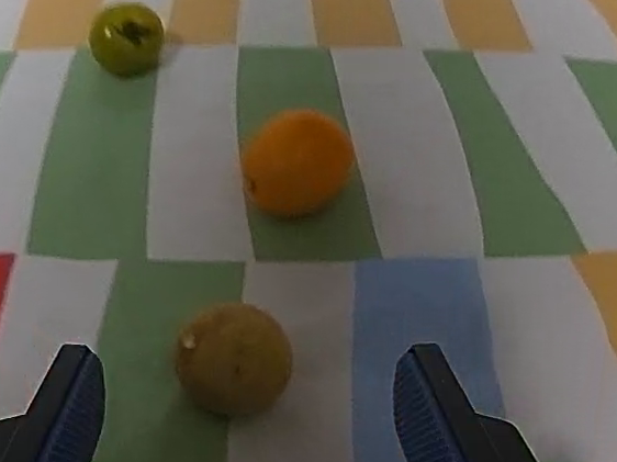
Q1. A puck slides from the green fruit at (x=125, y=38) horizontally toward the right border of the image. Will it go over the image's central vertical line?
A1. yes

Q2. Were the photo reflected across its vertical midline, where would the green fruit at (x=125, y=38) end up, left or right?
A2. right

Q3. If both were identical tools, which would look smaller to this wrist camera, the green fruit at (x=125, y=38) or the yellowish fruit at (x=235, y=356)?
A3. the green fruit

